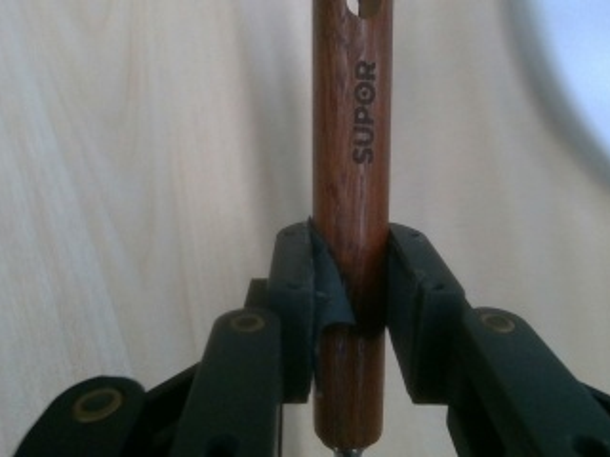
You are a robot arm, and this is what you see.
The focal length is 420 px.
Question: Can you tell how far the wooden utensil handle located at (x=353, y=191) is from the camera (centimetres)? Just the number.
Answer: 8.6

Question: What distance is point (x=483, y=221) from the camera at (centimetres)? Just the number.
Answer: 14.5

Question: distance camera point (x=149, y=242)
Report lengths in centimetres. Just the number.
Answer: 13.1

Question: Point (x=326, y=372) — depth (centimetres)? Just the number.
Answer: 9.2

